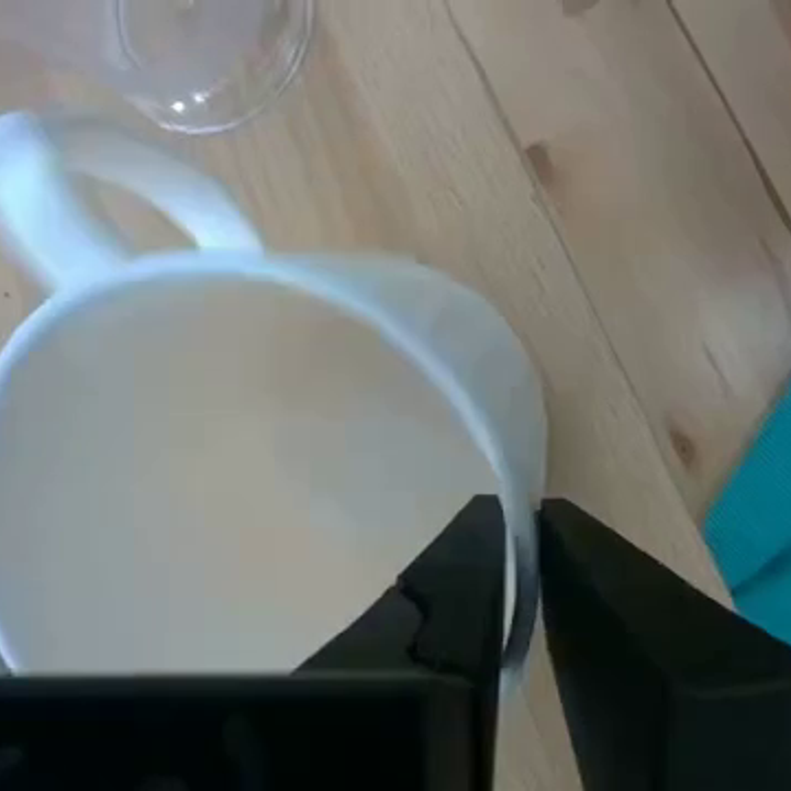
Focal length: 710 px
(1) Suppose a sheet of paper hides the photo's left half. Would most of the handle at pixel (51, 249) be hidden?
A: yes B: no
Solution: A: yes
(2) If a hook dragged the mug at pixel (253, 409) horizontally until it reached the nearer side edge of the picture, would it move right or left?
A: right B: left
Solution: B: left
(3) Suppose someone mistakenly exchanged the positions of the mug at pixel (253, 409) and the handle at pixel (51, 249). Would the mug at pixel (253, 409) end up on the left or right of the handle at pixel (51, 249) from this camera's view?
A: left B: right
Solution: A: left
